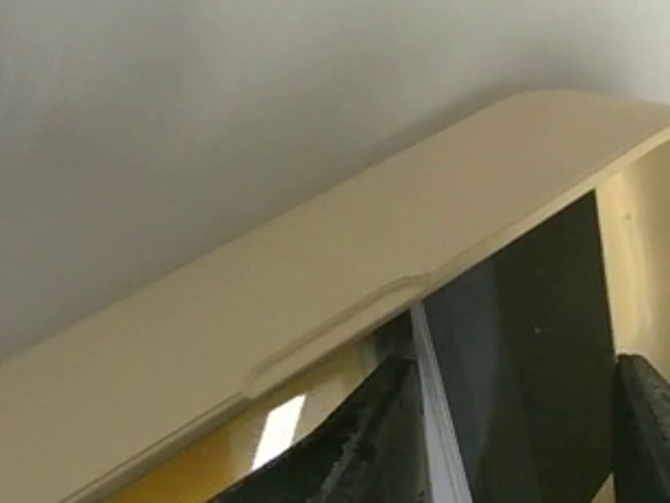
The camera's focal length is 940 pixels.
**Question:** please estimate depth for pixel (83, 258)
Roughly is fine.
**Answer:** 0.14 metres.

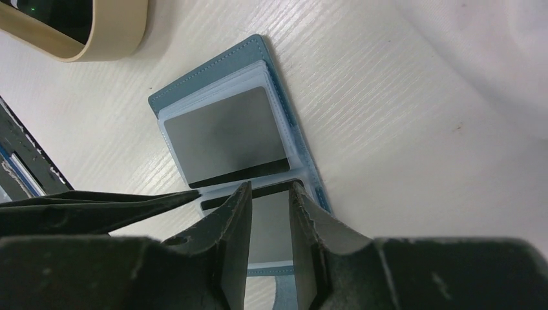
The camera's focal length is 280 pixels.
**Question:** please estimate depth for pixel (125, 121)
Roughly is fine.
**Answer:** 0.24 metres.

